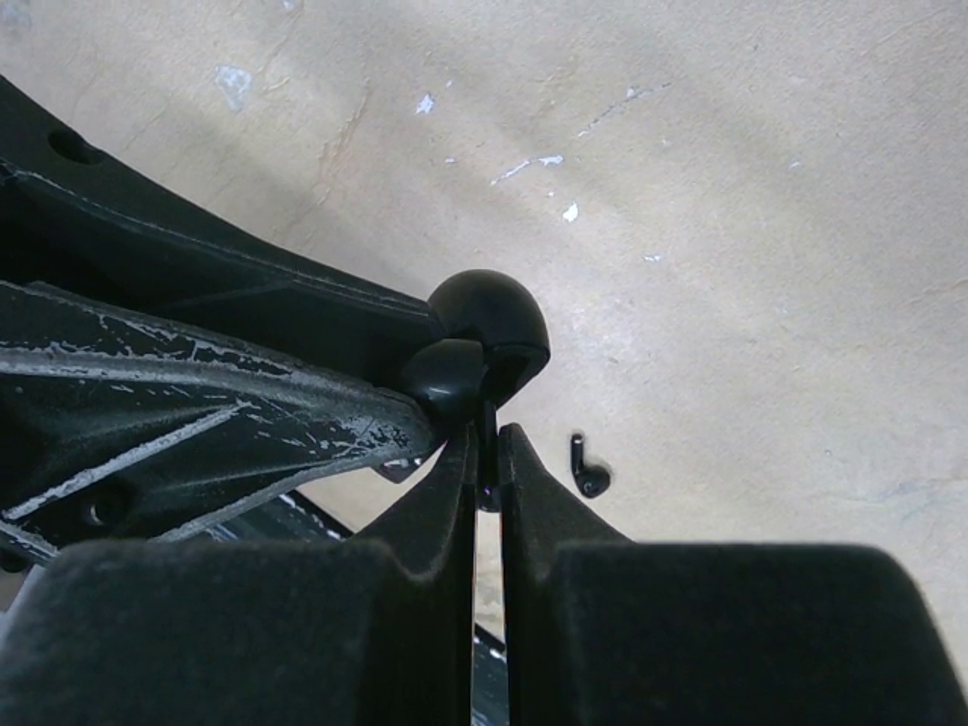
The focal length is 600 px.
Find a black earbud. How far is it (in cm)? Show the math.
Location: (593, 480)
Opposite edges: (570, 447), (601, 492)
Size in the image = √((601 − 570)² + (492 − 447)²) = 55 px
Actual size ≈ 2.8 cm
Depth = focal length × actual size / size in the image = 600 × 2.8 / 55 = 30.5 cm
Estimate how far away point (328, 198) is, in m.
0.260
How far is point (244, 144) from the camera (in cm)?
25.7
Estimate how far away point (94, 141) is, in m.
0.275
